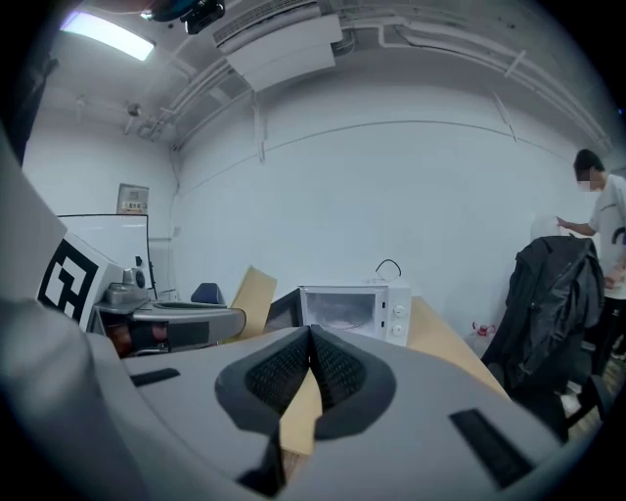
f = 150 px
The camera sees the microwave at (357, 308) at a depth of 65.1 cm.
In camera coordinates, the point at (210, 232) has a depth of 148.3 cm.
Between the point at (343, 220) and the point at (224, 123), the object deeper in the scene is the point at (224, 123).
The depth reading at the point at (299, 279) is 116.8 cm.
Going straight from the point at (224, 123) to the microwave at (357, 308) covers 245.4 cm.
